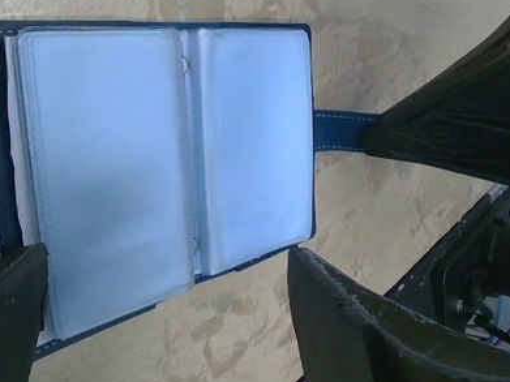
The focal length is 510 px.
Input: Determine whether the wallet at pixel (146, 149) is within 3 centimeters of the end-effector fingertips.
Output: No
